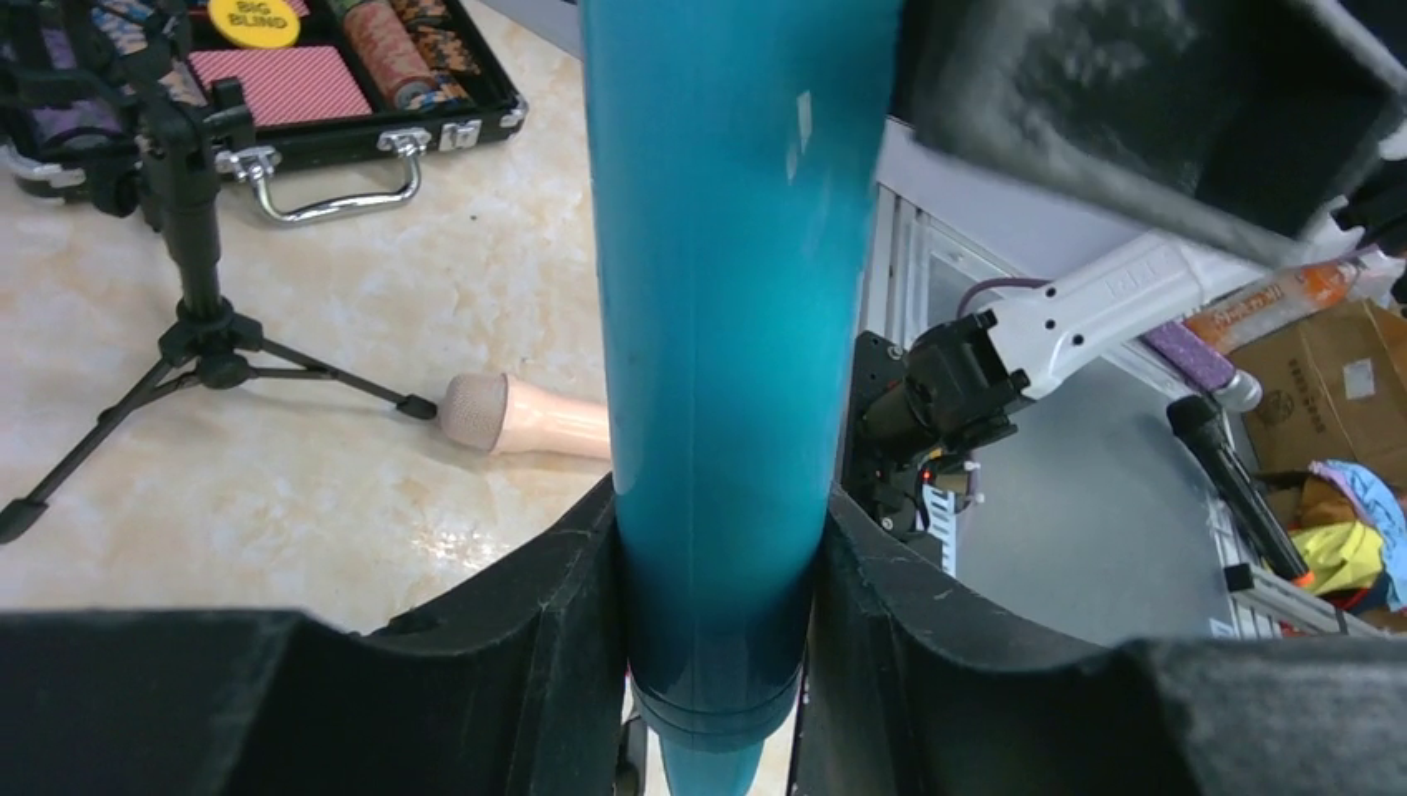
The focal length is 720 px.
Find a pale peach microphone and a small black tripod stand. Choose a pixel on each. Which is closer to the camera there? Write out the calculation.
Pale peach microphone: pixel (500, 415), depth ≈ 41.4 cm
Small black tripod stand: pixel (213, 332), depth ≈ 33.6 cm
Comparison: 33.6 < 41.4
Closer to the camera: small black tripod stand
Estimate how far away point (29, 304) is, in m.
0.364
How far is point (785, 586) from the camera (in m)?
0.112
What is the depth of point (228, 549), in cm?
36.0
